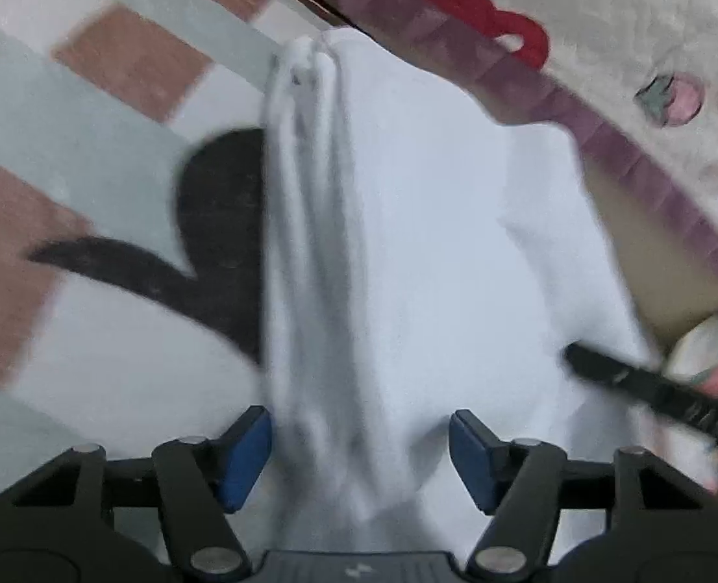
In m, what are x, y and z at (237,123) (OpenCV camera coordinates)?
(-0.060, -0.084, 0.225)

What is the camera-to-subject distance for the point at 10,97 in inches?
5.58

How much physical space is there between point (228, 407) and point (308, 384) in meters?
0.03

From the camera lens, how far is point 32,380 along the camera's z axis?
0.11m

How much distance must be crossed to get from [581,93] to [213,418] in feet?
1.41

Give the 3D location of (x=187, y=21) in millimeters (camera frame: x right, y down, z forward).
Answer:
(-98, -157, 237)

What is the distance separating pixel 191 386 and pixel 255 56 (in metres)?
0.21

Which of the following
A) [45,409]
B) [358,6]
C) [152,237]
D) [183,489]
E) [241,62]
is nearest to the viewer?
[183,489]

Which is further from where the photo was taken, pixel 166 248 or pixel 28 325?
pixel 166 248

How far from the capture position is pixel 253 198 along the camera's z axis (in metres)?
0.21

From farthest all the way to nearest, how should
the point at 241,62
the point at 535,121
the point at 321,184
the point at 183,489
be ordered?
the point at 535,121 → the point at 241,62 → the point at 321,184 → the point at 183,489

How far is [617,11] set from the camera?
1.097 feet

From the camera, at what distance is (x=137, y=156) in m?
0.17

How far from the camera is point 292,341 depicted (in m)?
0.17

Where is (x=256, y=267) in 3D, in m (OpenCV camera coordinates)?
(-0.041, -0.010, 0.191)

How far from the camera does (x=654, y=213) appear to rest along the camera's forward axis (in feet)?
1.56

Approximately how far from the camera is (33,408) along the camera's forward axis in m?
0.11

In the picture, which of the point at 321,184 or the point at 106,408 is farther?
the point at 321,184

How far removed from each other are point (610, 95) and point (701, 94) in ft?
0.36

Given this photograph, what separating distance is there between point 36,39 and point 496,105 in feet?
1.27

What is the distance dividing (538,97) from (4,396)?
45.8 cm

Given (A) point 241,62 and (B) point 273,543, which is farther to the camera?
(A) point 241,62

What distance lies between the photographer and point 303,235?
7.35 inches
